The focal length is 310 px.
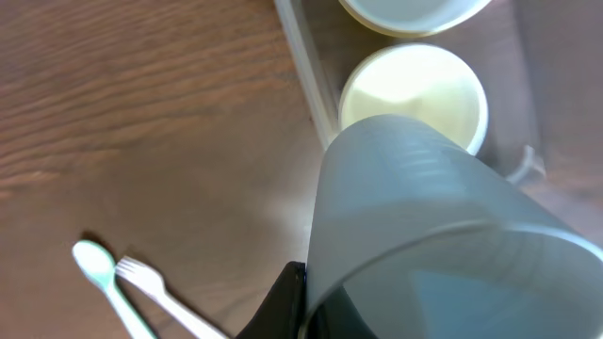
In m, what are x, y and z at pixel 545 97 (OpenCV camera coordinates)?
(0.205, -0.062, 0.256)

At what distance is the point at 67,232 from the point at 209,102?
0.21 m

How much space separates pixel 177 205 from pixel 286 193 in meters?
0.11

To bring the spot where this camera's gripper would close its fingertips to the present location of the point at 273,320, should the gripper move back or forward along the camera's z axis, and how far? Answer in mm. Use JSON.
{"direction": "back", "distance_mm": 36}

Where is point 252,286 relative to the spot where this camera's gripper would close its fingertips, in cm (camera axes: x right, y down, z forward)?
(-5.2, 8.9, 22.5)

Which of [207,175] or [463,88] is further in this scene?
[207,175]

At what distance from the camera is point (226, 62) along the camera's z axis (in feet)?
0.88

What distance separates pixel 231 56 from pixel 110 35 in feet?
0.36

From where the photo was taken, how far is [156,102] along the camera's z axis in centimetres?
28.1

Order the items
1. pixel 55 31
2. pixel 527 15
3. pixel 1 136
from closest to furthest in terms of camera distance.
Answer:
pixel 527 15
pixel 55 31
pixel 1 136

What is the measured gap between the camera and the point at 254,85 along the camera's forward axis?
0.890 ft

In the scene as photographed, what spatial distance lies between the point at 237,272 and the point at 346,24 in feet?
0.85

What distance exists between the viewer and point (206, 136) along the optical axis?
11.23 inches

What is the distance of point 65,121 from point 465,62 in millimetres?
370

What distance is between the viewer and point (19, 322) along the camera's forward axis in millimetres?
353

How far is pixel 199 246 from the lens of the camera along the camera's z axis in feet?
1.03

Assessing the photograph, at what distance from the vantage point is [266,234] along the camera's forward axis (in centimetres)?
30.5

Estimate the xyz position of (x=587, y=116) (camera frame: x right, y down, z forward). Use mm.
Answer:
(242, -46, 258)

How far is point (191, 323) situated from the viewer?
1.105 ft

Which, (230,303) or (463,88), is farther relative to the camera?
(230,303)

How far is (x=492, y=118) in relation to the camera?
263 millimetres

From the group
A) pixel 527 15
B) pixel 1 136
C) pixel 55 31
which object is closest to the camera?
pixel 527 15

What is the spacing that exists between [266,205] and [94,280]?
21.2 centimetres

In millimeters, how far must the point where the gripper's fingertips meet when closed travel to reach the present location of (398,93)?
201

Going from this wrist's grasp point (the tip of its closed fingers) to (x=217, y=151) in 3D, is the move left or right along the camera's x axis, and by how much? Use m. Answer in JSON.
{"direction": "left", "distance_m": 0.080}

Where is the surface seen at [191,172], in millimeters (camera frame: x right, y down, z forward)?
(-108, 3, 295)

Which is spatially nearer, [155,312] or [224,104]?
[224,104]
